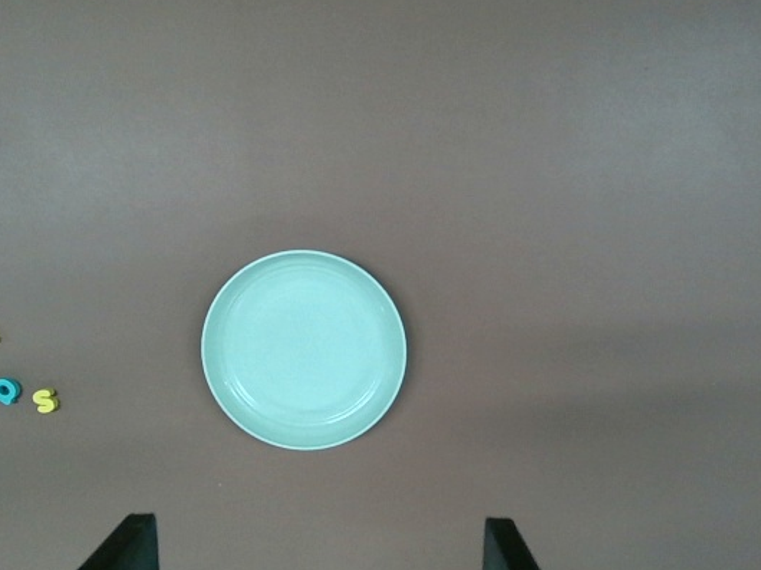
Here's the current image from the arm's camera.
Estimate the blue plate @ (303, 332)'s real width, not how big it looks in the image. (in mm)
199 millimetres.
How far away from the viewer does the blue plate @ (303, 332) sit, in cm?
55.4 centimetres.
